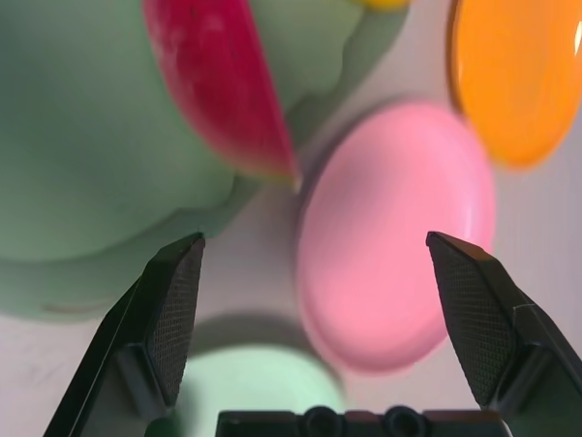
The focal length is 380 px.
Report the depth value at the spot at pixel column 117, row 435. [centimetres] 7.4 centimetres
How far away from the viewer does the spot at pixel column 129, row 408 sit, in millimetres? 79 millimetres
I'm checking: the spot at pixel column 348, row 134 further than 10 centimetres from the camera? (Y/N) Y
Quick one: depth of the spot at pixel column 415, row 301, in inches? 11.4 inches
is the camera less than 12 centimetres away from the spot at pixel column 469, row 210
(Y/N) N
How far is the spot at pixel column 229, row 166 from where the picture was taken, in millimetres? 203 millimetres
